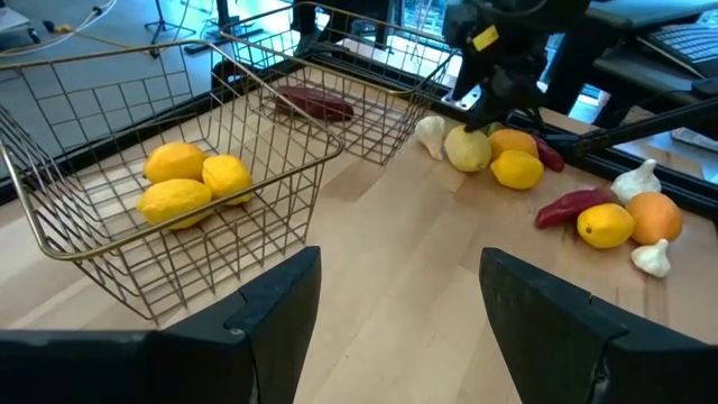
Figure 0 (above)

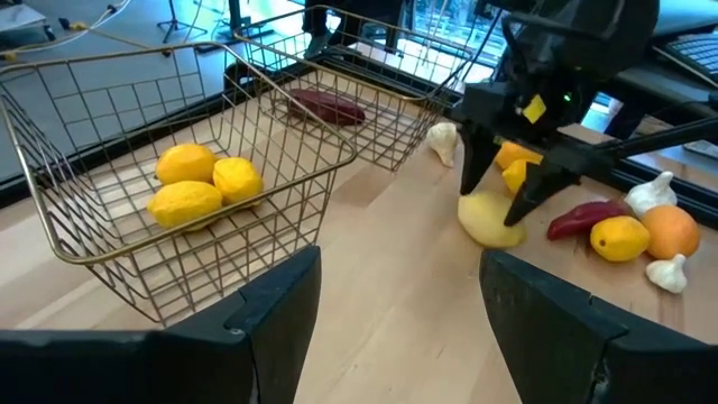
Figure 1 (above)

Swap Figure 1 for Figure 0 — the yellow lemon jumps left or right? Right
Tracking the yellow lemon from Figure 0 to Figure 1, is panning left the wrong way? No
